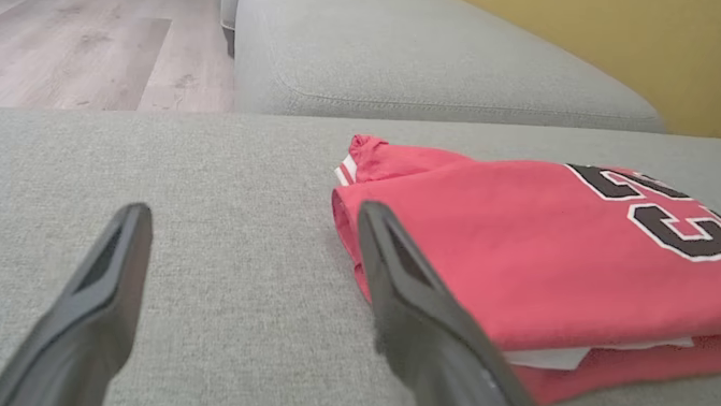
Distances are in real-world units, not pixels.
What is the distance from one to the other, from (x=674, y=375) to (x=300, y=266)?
16.5cm

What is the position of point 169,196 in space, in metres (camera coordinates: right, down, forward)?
(-0.113, -0.004, 0.297)

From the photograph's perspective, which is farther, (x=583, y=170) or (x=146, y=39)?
(x=146, y=39)

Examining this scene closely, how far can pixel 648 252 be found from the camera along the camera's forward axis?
27.0cm

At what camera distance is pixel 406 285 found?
0.084 metres

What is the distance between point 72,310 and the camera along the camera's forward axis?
7.0cm

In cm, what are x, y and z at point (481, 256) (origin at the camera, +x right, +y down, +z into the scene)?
(5.3, 2.4, 25.5)

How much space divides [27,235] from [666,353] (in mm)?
302

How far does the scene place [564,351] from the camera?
22.6 centimetres

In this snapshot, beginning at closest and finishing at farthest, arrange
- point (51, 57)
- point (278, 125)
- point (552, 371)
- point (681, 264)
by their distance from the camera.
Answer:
point (552, 371) < point (681, 264) < point (278, 125) < point (51, 57)

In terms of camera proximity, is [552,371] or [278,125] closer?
[552,371]

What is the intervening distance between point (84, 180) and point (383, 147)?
0.606 ft

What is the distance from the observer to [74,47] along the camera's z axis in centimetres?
165.6

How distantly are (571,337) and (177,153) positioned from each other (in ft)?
0.849

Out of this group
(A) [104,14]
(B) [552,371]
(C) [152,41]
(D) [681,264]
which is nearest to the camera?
(B) [552,371]

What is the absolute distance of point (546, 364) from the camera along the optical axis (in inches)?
8.86

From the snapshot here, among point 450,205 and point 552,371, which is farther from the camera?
point 450,205

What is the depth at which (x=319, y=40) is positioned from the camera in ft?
2.512

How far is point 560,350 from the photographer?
0.225 metres

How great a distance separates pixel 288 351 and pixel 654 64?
82.7 centimetres

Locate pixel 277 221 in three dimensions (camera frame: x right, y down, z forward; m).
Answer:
(-0.047, 0.010, 0.293)

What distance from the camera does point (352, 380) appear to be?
0.216 meters

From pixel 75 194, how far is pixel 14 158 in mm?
73
